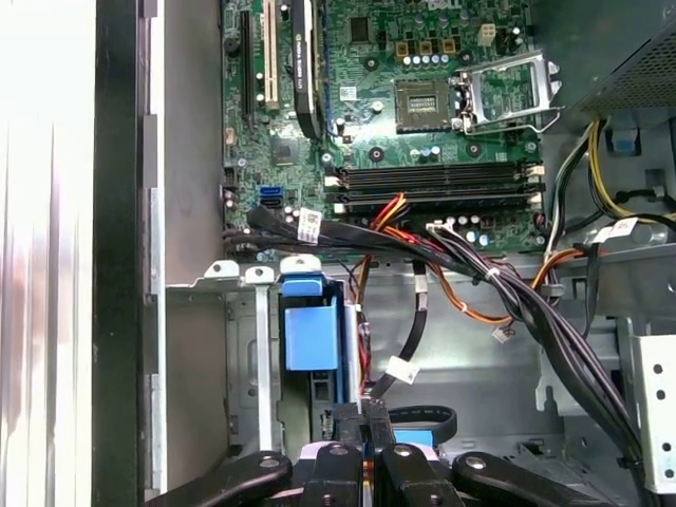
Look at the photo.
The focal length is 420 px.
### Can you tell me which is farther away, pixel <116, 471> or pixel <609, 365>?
Pixel <609, 365>

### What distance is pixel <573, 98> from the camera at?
28.1 centimeters

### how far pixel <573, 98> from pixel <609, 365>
19.2 centimeters

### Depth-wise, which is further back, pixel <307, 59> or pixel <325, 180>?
Pixel <325, 180>

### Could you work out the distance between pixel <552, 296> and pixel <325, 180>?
17.6 centimeters

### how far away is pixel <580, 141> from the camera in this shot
32.2 centimeters

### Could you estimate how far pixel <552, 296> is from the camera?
28.1 centimeters

